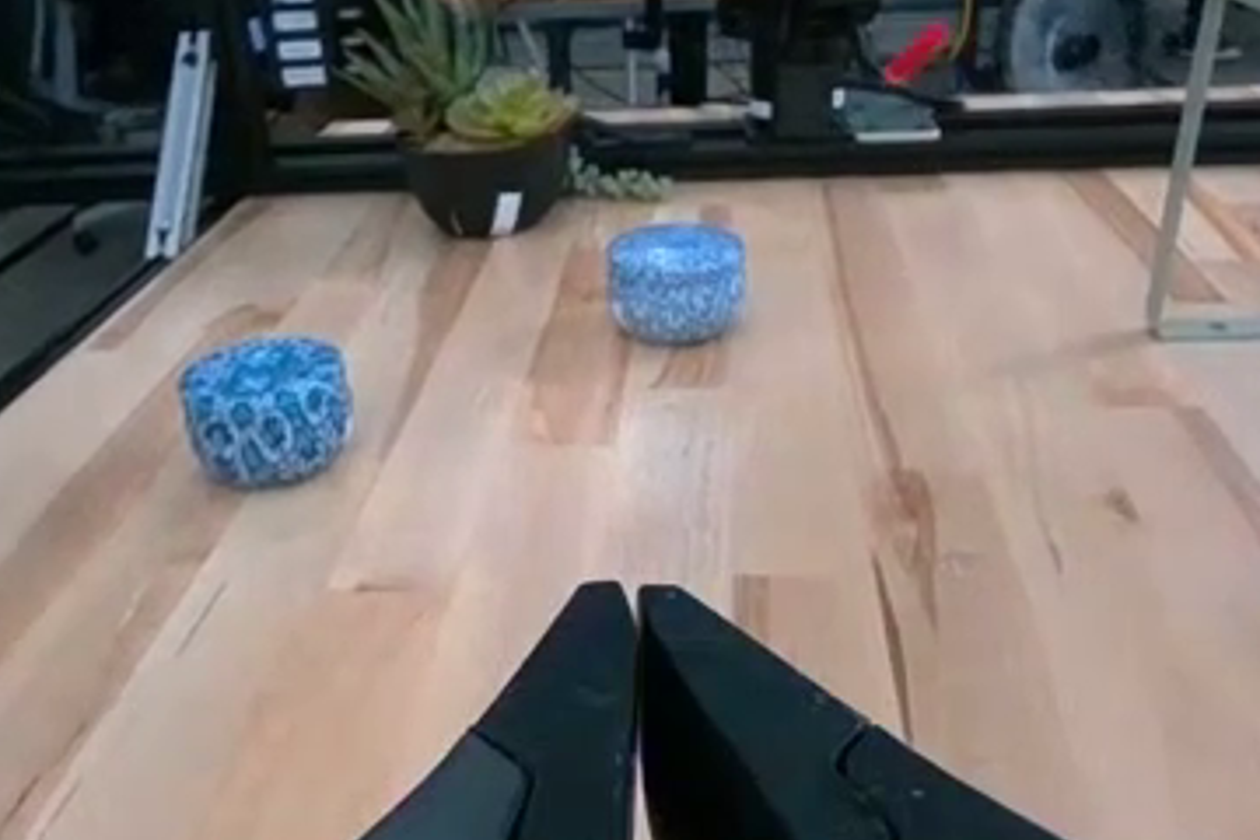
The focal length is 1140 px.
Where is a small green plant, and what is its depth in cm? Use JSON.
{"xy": [414, 68], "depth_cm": 65.2}
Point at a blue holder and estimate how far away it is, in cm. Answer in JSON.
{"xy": [264, 393], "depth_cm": 41.0}
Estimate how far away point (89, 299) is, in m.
0.619
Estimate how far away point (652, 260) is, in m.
0.494
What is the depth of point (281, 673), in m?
0.331
